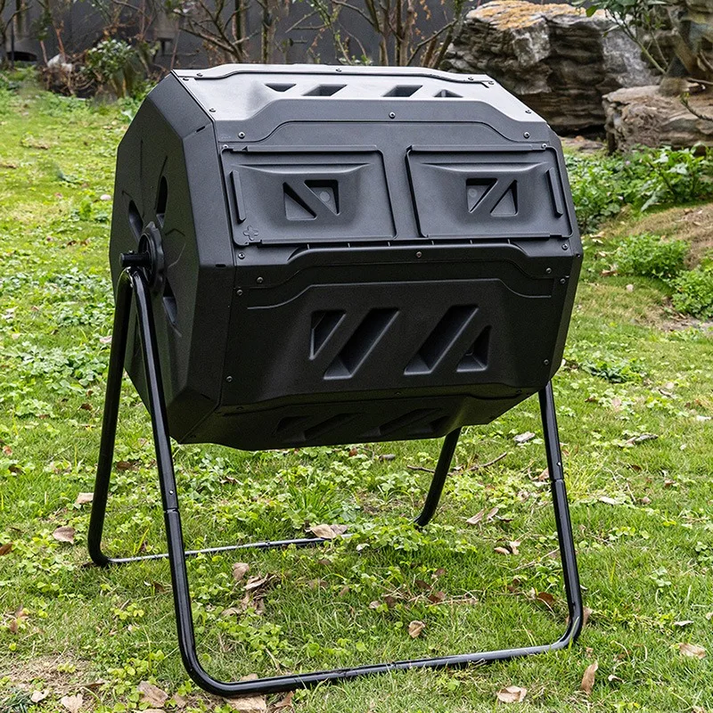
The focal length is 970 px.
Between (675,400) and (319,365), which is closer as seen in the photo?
(319,365)

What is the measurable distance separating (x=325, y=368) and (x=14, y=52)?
13.1m

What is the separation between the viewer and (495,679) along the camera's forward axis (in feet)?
9.02

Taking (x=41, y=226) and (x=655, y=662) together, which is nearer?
(x=655, y=662)

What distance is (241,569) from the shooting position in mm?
3354

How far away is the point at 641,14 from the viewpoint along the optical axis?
28.0 ft

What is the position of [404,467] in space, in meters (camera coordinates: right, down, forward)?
(0.21, 0.49, 4.31)

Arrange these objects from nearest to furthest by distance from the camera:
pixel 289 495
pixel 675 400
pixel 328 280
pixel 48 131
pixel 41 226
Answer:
pixel 328 280 < pixel 289 495 < pixel 675 400 < pixel 41 226 < pixel 48 131

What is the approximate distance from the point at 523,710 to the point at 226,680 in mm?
828

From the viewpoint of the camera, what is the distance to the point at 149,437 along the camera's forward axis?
4492 millimetres

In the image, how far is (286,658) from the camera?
285cm

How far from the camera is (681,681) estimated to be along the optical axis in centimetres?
272

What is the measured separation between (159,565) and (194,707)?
803 mm

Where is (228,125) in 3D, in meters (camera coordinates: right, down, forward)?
(-0.30, -0.55, 2.30)

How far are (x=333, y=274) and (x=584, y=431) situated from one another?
2662mm

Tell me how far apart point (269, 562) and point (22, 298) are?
353 cm

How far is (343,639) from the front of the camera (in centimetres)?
290

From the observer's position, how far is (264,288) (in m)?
2.29

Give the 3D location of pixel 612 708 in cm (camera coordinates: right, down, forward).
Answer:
(69, 95, 263)

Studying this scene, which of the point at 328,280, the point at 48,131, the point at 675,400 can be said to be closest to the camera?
the point at 328,280

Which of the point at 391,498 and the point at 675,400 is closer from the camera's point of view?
the point at 391,498

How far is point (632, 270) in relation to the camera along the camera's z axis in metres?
7.37

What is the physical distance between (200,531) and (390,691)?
123 cm
